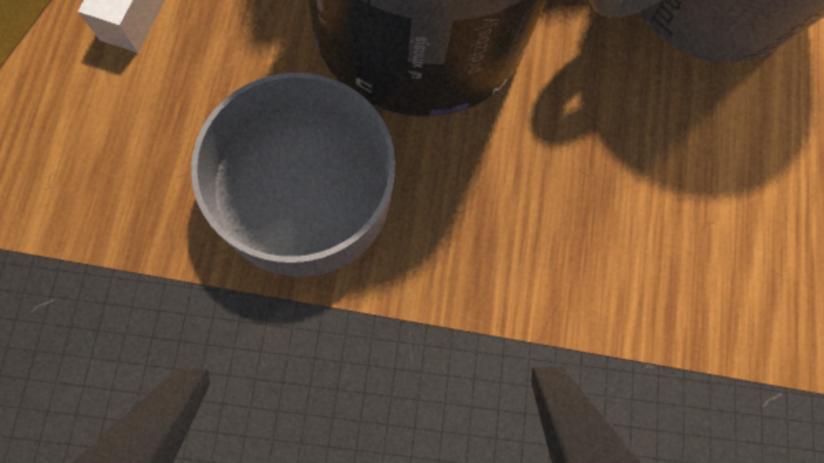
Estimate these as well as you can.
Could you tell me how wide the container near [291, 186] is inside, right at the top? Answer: 5 centimeters.
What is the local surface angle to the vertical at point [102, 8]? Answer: 90°.
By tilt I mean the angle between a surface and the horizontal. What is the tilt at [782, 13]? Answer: 84°.
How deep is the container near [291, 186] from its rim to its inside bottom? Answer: 2 centimeters.
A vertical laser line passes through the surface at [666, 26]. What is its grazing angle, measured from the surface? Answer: 7°.
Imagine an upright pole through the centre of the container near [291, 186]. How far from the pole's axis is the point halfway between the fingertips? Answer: 6 centimeters.
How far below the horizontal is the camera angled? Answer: 75°.
